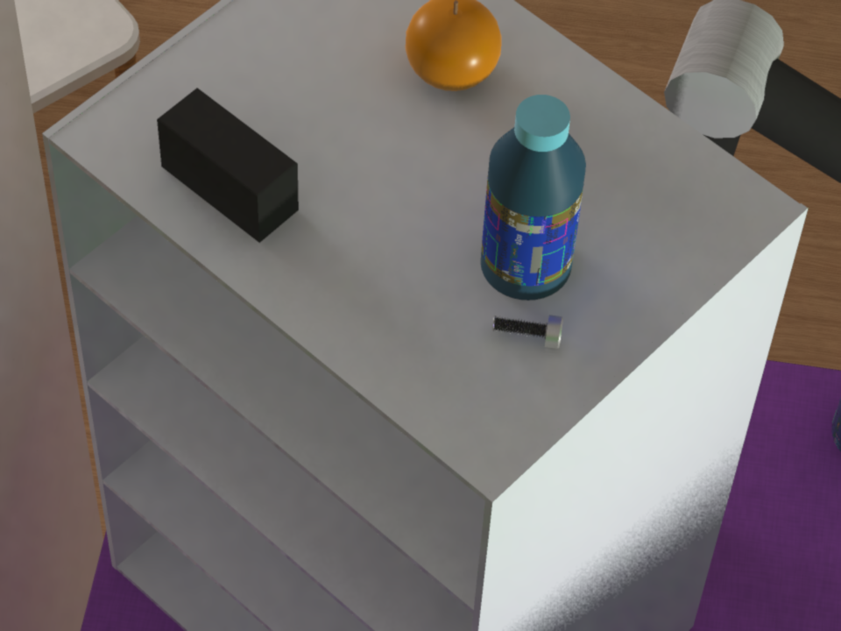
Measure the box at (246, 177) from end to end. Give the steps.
True span: about 9.8 cm
Edge pixels: (163, 114), (293, 214)
Apparent span = sqrt((293 - 163)^2 + (214 - 114)^2) = 164 px
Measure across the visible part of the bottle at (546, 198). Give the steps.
True span: about 5.4 cm
Edge pixels: (486, 190), (580, 203)
Apparent span = sqrt((580 - 486)^2 + (203 - 190)^2) = 95 px
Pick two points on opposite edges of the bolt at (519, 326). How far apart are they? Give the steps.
True span: about 4.0 cm
Edge pixels: (493, 323), (560, 332)
Apparent span = sqrt((560 - 493)^2 + (332 - 323)^2) = 68 px
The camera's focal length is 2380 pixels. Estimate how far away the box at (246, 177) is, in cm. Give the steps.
Depth = focal length * true span / apparent span = 2380 * 9.8 / 164 = 142.2 cm
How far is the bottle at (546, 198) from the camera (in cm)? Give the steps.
Depth = focal length * true span / apparent span = 2380 * 5.4 / 95 = 135.3 cm
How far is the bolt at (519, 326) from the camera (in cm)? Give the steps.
Depth = focal length * true span / apparent span = 2380 * 4.0 / 68 = 140.0 cm
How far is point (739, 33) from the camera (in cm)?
150.7
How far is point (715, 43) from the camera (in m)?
1.503
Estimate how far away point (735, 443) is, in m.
1.667
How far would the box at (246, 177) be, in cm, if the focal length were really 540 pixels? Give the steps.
Depth = focal length * true span / apparent span = 540 * 9.8 / 164 = 32.3 cm
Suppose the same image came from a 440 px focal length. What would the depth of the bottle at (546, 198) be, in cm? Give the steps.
Depth = focal length * true span / apparent span = 440 * 5.4 / 95 = 25.0 cm
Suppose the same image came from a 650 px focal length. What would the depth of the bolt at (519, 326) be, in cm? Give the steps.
Depth = focal length * true span / apparent span = 650 * 4.0 / 68 = 38.2 cm
